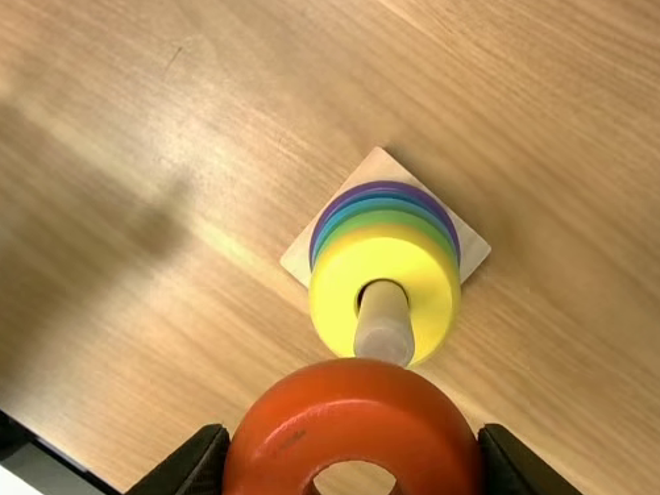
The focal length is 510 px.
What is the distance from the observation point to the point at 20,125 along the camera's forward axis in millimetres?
312

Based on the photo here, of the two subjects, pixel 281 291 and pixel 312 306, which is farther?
pixel 281 291

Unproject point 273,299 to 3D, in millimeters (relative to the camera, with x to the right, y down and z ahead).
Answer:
(-34, 31, 308)

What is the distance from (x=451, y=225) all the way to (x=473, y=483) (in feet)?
0.603

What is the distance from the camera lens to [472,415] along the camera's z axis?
0.998 ft

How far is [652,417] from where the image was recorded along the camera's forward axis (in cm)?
29.2

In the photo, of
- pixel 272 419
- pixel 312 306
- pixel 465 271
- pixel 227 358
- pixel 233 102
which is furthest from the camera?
pixel 227 358

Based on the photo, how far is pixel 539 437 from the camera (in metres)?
0.301

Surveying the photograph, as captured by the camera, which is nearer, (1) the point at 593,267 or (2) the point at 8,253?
(1) the point at 593,267

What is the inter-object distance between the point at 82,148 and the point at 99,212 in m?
0.039

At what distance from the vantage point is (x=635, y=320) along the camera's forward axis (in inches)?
11.25

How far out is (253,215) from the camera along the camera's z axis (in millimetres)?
303

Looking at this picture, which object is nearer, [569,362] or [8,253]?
[569,362]

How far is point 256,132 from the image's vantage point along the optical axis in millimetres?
297

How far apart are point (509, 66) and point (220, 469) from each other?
259 mm

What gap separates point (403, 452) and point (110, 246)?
0.923 ft

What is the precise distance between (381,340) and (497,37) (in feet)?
0.704

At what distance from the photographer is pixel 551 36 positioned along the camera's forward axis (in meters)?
0.272

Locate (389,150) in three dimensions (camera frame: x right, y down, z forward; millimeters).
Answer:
(34, -54, 290)

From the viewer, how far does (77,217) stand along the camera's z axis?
31.6 cm

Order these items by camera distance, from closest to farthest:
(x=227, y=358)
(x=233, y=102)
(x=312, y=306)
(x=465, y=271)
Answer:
(x=312, y=306), (x=465, y=271), (x=233, y=102), (x=227, y=358)

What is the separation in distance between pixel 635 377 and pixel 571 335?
0.154 ft

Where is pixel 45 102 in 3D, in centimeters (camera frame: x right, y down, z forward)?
(-16.7, -8.5, 30.8)
